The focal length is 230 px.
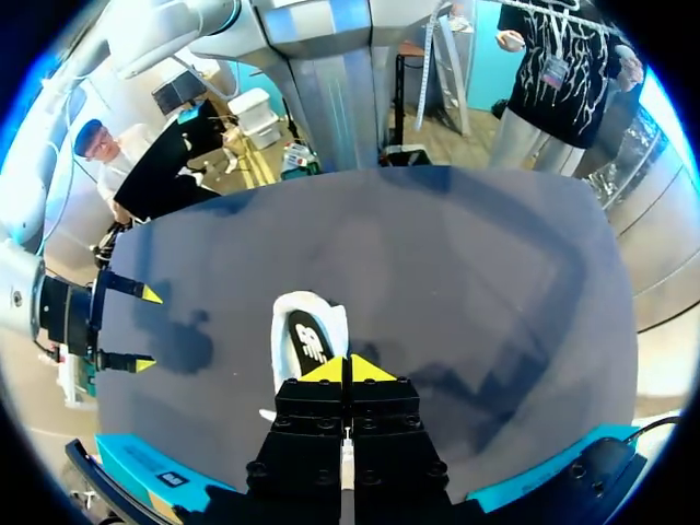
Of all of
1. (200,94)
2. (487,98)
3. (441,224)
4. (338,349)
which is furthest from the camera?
(487,98)

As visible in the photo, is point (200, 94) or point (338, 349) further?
point (200, 94)

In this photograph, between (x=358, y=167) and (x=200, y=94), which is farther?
(x=200, y=94)

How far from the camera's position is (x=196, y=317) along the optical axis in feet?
1.252

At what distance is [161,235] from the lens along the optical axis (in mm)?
495

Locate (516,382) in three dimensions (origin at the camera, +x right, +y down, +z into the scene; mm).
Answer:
(271, 184, 264)

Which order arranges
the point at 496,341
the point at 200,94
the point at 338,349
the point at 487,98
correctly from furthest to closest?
the point at 487,98
the point at 200,94
the point at 496,341
the point at 338,349

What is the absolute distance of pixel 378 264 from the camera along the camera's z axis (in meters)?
0.376

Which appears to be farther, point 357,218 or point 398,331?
point 357,218

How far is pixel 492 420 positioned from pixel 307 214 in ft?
1.612

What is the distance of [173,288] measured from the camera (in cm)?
41.8

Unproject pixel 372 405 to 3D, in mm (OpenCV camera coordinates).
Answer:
(9, 50, 73)

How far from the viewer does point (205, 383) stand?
0.327 meters

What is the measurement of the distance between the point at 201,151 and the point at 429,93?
7.728ft

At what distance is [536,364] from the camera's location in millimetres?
266

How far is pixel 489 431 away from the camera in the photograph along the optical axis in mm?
241

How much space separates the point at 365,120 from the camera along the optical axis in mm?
638

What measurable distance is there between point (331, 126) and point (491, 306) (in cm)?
65.1

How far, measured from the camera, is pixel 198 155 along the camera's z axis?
185.4cm

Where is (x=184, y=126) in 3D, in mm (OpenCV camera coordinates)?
(-1566, -1350, 1479)

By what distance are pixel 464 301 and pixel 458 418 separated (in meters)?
0.186

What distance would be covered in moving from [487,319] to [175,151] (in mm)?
1091
